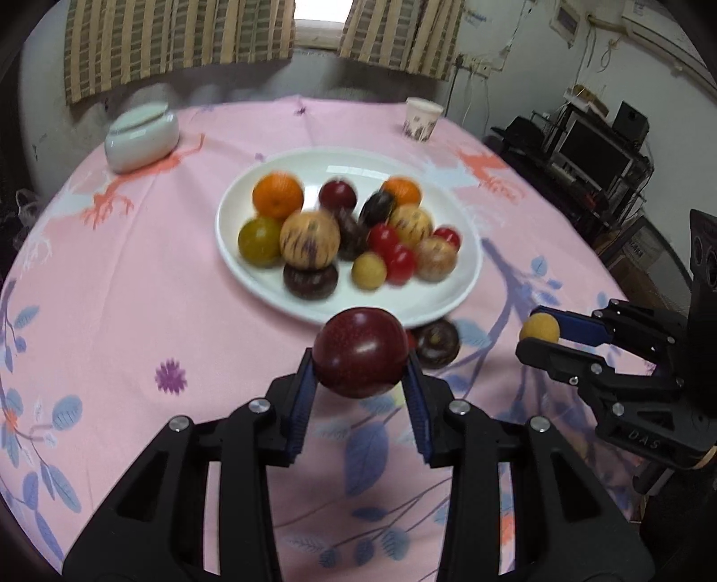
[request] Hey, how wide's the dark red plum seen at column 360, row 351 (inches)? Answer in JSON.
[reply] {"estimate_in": 1.5}
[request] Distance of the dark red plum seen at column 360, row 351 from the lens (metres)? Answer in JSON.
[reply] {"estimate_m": 0.098}
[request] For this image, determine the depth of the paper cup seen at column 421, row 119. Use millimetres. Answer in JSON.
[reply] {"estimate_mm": 435}
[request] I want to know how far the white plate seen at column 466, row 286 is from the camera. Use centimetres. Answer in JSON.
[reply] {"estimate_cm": 21.8}
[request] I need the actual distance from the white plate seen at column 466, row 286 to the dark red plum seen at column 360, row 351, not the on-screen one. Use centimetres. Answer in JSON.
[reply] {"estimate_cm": 15.2}
